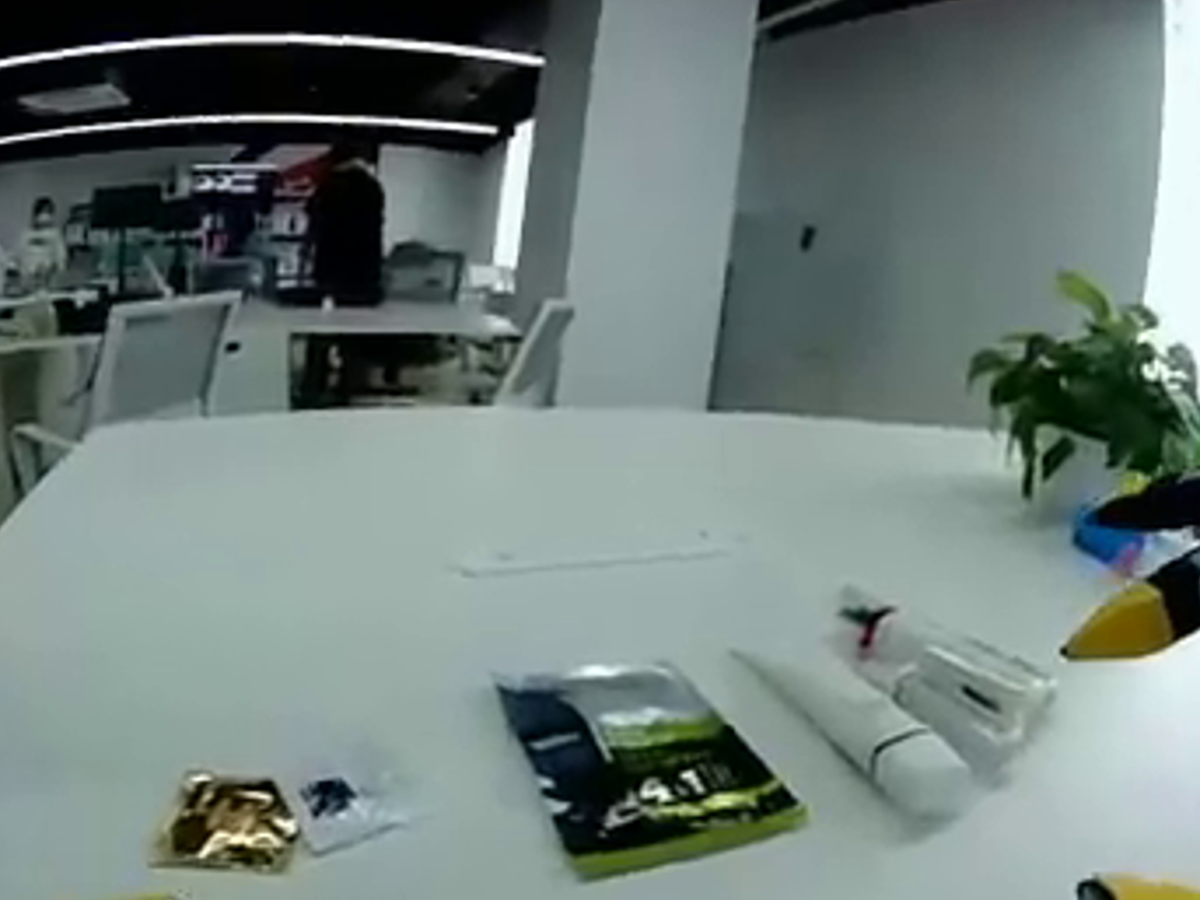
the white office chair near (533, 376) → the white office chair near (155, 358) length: 1.082 m
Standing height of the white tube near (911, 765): 0.030 m
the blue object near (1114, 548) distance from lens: 0.778 m
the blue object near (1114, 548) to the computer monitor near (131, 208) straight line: 5.220 m
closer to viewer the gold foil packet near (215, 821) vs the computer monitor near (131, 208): the gold foil packet
